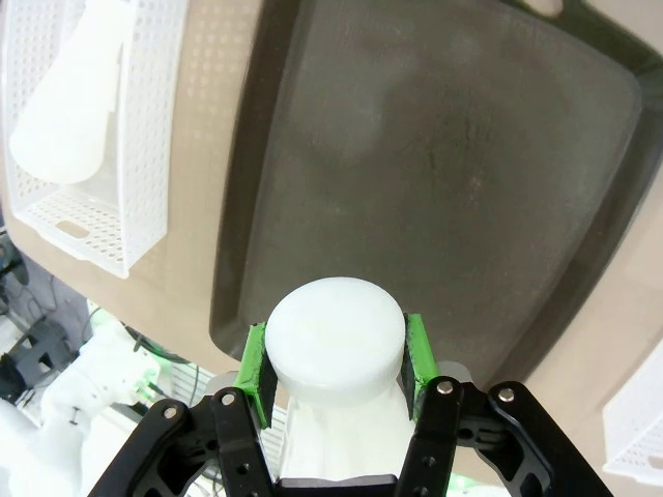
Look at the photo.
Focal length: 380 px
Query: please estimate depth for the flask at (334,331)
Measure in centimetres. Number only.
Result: 13.1
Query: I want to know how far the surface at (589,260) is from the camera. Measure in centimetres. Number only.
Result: 23.1
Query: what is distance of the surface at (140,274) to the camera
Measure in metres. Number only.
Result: 0.395
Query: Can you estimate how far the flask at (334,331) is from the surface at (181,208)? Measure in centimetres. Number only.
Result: 25.7
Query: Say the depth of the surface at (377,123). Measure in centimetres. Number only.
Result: 24.7
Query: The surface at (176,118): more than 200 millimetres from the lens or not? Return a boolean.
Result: True
